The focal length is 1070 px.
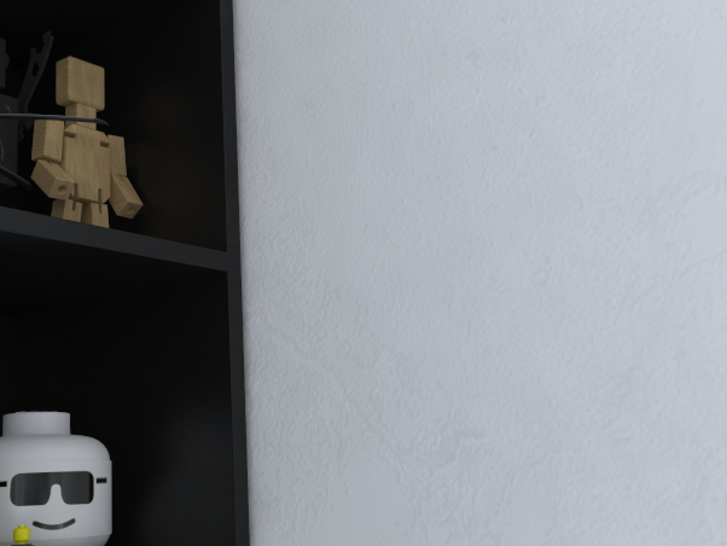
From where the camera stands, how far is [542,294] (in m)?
0.86

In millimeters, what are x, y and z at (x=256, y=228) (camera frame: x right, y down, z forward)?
(-106, -44, 1054)

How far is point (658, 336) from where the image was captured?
80 cm

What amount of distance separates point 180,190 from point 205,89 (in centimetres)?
11

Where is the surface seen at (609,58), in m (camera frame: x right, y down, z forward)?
(0.19, -0.17, 0.85)

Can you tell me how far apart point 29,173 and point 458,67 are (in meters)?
0.57

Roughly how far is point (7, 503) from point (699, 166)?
2.09 ft

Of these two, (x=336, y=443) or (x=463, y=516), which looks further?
(x=336, y=443)

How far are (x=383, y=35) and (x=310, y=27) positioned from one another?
0.09m

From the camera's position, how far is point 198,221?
1066 millimetres

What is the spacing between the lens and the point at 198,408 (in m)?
1.03

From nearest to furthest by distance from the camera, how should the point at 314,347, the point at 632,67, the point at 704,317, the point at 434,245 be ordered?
the point at 704,317 → the point at 632,67 → the point at 434,245 → the point at 314,347

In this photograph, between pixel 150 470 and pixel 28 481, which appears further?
pixel 150 470

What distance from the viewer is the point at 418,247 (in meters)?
0.94

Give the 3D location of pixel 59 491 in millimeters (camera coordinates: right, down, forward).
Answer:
(-269, 193, 941)

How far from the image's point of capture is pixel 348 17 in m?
1.02

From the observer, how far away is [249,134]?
1076 millimetres

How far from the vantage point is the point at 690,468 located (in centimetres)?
78

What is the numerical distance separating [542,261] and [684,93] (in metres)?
0.17

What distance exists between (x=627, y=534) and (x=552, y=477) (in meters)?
0.07

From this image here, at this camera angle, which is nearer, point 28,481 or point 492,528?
point 492,528

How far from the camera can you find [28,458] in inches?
37.0

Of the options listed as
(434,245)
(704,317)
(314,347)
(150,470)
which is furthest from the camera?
(150,470)
